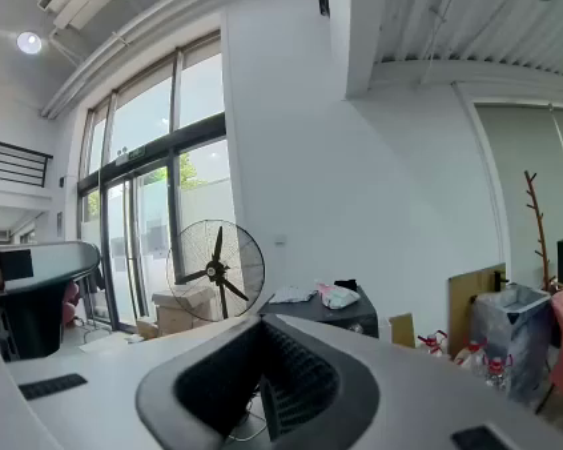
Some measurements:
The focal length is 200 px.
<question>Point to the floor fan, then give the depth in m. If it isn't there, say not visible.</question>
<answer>[220, 266], 1.84 m</answer>
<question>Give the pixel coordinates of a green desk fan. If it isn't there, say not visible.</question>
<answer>not visible</answer>
